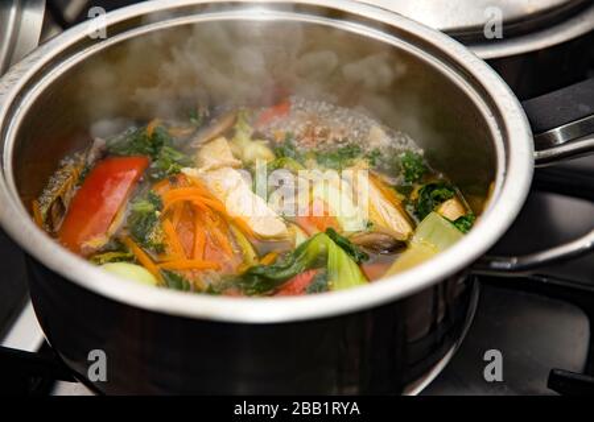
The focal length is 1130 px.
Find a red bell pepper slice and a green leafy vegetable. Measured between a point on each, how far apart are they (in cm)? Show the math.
Red bell pepper slice: at (99, 201), depth: about 50.5 cm
Green leafy vegetable: at (304, 263), depth: about 46.2 cm
Offset across the image: about 9.5 cm
Depth offset = 50.5 - 46.2 = 4.3 cm
Distance = sqrt(offset across the image^2 + depth offset^2) = sqrt(9.5^2 + 4.3^2) = 10.4 cm
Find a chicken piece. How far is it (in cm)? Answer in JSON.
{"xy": [242, 201], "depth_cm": 49.8}
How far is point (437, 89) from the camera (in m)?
0.488
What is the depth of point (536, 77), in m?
0.544
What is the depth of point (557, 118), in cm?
45.7
